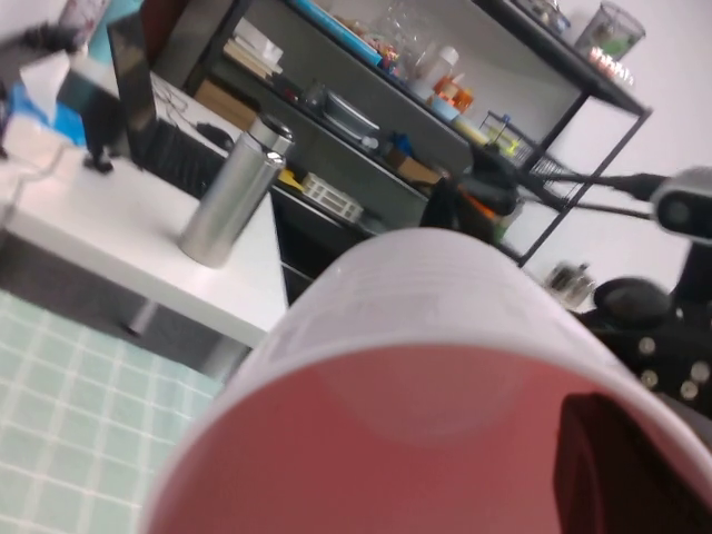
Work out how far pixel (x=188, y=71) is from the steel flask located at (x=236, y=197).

5.9 ft

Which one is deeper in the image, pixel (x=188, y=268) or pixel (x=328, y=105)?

pixel (x=328, y=105)

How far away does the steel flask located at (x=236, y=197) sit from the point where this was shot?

3.3 ft

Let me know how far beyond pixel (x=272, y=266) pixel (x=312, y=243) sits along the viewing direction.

4.9 ft

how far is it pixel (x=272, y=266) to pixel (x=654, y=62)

7.8 ft

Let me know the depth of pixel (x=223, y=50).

7.9 ft

